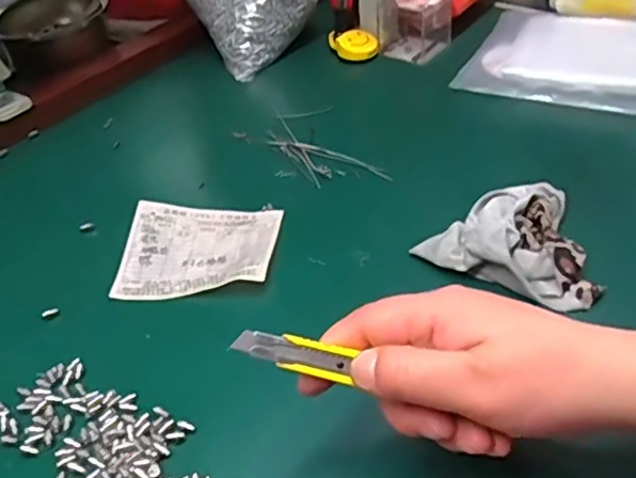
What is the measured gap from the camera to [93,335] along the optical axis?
1.348ft

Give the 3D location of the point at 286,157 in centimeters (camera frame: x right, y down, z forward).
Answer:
(-2.6, -6.8, 54.4)

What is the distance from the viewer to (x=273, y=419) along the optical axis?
350 mm

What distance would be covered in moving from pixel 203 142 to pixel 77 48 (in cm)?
21.4

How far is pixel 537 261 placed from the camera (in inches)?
15.74

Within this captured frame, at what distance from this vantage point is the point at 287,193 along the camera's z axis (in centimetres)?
50.5

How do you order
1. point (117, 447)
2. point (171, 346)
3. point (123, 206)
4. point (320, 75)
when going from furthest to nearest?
point (320, 75)
point (123, 206)
point (171, 346)
point (117, 447)

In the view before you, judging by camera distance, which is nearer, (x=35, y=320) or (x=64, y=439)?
(x=64, y=439)

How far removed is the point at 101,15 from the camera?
2.241 ft

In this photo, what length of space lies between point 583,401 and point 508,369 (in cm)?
3.1

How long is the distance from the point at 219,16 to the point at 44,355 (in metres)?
0.410

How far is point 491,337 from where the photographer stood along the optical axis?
262mm

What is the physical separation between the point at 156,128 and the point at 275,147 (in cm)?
12.3

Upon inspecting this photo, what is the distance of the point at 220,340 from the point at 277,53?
0.387m

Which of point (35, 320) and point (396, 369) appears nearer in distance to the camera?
point (396, 369)

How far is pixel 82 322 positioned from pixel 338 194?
0.683 ft

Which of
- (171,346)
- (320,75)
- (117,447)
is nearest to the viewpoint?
(117,447)

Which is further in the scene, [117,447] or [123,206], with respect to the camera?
[123,206]

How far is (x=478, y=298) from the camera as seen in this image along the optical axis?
280 mm

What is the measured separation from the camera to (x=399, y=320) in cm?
28.2

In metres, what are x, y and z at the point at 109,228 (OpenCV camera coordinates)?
(-0.160, -0.008, 0.496)

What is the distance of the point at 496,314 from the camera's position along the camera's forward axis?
0.271m

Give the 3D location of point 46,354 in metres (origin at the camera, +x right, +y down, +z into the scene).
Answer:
(-0.168, 0.072, 0.401)
